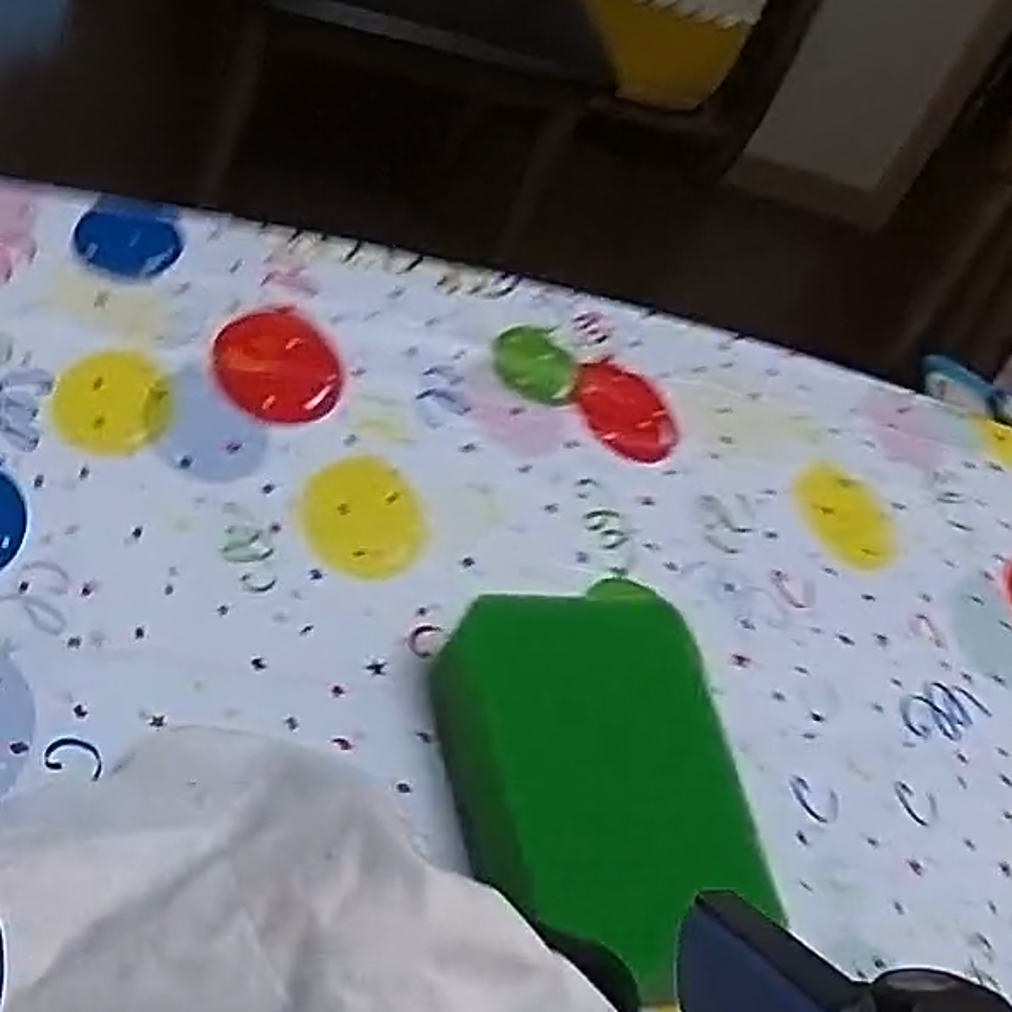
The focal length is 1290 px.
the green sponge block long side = 10.7cm.
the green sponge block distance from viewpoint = 30.8cm.
